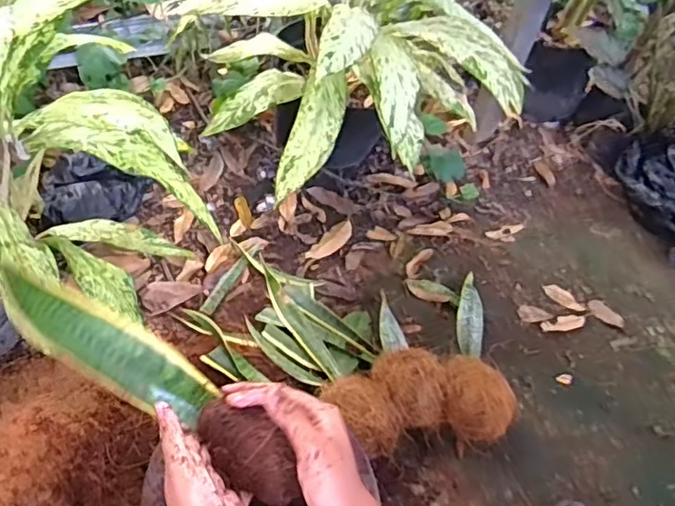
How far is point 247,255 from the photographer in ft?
3.687

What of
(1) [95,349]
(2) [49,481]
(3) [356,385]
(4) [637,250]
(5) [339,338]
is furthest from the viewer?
(4) [637,250]

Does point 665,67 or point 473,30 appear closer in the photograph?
point 473,30

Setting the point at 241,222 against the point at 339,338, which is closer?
the point at 339,338

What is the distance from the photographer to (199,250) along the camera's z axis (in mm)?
1146

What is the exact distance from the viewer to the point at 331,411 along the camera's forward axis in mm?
459

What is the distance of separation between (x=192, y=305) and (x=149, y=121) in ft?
1.648

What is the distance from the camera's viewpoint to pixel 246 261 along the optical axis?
1125 mm

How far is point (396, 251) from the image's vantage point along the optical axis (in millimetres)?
1219

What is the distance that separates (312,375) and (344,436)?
536 mm

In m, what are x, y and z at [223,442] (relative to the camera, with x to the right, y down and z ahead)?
(-0.095, 0.151, 0.458)

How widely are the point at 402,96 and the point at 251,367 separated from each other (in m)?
0.499

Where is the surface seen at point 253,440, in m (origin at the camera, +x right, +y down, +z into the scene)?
(-0.069, 0.145, 0.452)

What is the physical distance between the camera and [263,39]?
45.12 inches

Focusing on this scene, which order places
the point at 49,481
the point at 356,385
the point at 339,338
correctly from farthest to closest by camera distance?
the point at 339,338 > the point at 356,385 > the point at 49,481

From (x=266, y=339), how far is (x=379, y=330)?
19.7cm

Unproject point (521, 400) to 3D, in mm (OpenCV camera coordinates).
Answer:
(278, 232, 1014)

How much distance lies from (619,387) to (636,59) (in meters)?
0.816

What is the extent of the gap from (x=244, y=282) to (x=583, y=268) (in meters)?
0.658

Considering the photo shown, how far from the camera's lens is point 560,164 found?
1.478 m

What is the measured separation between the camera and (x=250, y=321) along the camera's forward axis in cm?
105.2

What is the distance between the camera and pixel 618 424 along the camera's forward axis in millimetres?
999

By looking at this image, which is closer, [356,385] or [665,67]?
[356,385]
